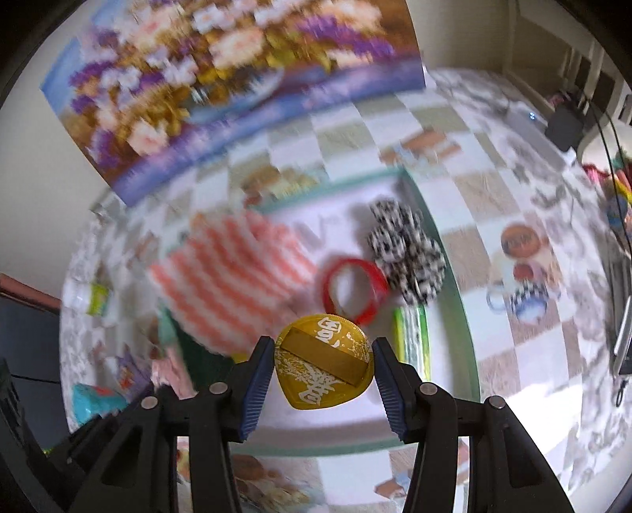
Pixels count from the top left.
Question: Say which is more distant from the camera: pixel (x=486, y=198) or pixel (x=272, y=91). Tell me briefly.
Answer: Farther: pixel (x=272, y=91)

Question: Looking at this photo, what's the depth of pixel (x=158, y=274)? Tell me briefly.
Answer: The camera is 14.9 centimetres from pixel (x=158, y=274).

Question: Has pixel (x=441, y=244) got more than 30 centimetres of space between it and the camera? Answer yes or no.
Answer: no

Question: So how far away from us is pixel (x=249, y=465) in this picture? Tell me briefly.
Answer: Around 19.1 centimetres.

